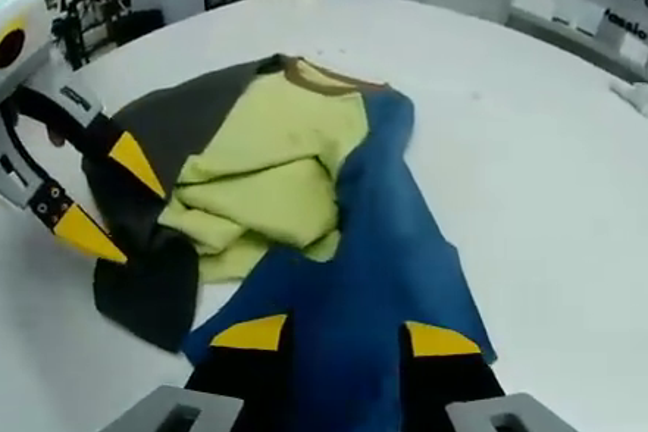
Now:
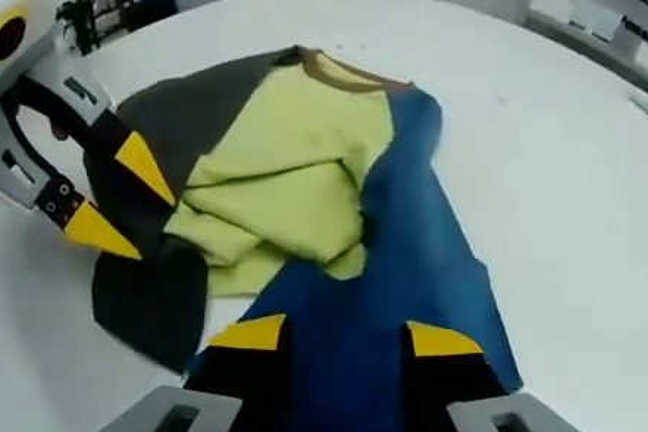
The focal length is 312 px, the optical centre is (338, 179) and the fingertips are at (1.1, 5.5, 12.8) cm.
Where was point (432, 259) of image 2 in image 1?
[403, 243]
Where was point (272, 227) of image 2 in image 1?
[256, 217]
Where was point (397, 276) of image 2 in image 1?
[370, 258]
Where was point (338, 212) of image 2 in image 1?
[316, 202]
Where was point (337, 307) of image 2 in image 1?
[318, 288]
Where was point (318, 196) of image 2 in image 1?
[297, 189]
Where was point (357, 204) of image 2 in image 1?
[333, 195]
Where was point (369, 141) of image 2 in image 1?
[343, 138]
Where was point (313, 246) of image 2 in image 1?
[293, 233]
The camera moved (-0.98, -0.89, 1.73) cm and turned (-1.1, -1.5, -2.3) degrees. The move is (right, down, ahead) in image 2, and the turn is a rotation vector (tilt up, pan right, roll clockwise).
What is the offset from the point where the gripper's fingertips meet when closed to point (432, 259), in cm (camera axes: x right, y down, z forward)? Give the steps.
In image 1: (403, 243)
Lens distortion: too large to triangulate
Depth ≈ 15.5 cm
Right of the camera ≈ 5.0 cm
Down from the camera ≈ 4.2 cm
From the fingertips = (right, down, depth) − fingertips = (5.0, 4.2, 15.5) − (1.1, 5.5, 12.8) = (3.9, -1.3, 2.7) cm
Would the fingertips close on that exact spot? no
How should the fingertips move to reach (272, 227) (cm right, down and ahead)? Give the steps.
In image 1: (256, 217)
Lens distortion: small
Without the rotation = (256, 217) rotated by (1.1, 1.5, 2.3) degrees = (264, 208)
Disparity in y = 208 − 227 = -19 px
Pixels from centre = 208 − 179 = 29 px
Depth = (focal length × move down − pixels from centre × move ahead) ÷ disparity = (312 × (-0.89) − 29 × 1.73) ÷ (-19) = (-277.68 − 50.17) ÷ (-19) = -327.85 ÷ (-19) = 17.3 cm
Right of the camera = (x − centre x) × depth ÷ focal length = (272 − 338) × 17.3 ÷ 312 = -3.7 cm
Down from the camera = (y − centre y) × depth ÷ focal length = (227 − 179) × 17.3 ÷ 312 = 2.7 cm
From the fingertips = (right, down, depth) − fingertips = (-3.7, 2.7, 17.3) − (1.1, 5.5, 12.8) = (-4.8, -2.8, 4.5) cm
Would the fingertips close on that exact spot? no
